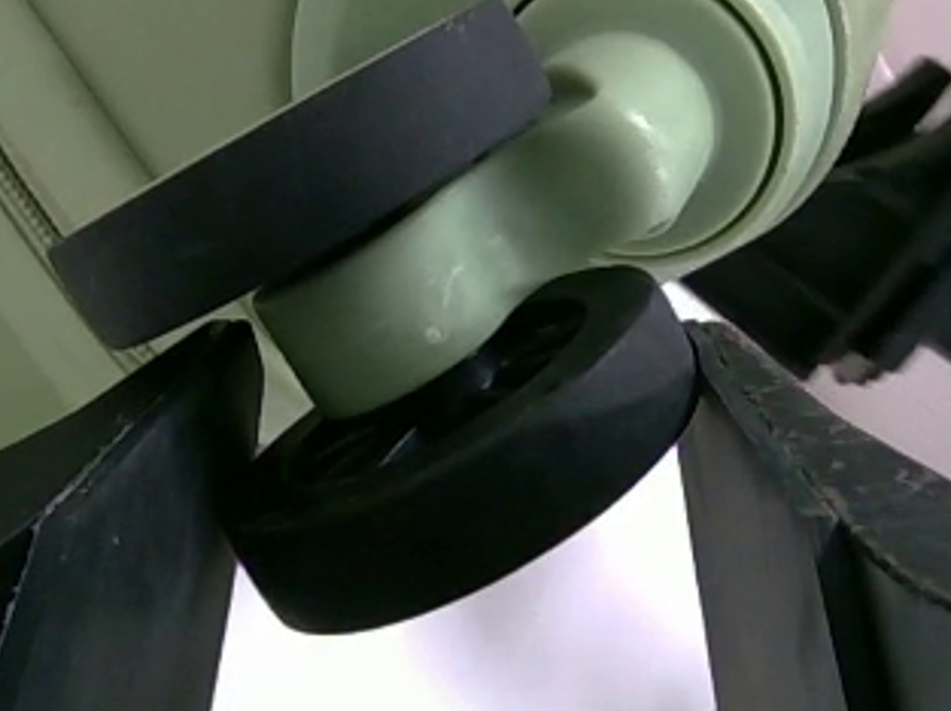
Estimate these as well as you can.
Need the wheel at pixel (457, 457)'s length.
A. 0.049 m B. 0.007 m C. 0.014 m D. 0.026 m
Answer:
A
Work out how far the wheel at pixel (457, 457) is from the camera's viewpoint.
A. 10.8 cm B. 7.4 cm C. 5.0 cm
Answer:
A
